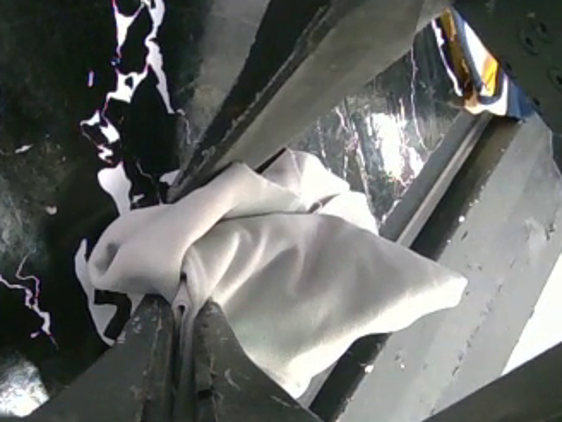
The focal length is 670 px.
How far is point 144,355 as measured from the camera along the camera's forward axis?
104 millimetres

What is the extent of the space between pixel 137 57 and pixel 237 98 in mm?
28

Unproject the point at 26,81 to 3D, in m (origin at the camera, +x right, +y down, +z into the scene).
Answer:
(-0.048, -0.024, 0.122)

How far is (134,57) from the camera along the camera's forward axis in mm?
142

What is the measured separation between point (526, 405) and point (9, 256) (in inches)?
3.93

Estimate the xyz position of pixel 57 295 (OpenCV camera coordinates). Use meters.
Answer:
(-0.047, 0.018, 0.135)

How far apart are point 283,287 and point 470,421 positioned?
1.87 inches

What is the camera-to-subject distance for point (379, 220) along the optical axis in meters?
0.24

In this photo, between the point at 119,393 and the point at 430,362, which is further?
the point at 430,362

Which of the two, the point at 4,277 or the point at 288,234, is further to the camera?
the point at 288,234

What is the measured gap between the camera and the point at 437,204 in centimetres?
29.7

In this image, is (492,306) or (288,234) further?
(492,306)

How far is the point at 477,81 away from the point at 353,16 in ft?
0.55

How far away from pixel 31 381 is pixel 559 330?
40.3 cm

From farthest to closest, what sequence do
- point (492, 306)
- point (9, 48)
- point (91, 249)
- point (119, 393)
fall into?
point (492, 306) > point (91, 249) > point (9, 48) > point (119, 393)

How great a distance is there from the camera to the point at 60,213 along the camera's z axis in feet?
0.43

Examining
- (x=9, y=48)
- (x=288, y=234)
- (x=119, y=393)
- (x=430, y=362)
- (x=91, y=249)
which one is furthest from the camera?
(x=430, y=362)

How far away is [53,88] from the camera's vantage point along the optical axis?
0.416 ft

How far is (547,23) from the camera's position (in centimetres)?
13.2

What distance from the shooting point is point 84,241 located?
13.9 centimetres

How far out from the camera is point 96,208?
0.459ft

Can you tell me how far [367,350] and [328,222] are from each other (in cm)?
9.9

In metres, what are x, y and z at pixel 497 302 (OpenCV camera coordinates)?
(0.107, 0.046, 0.347)
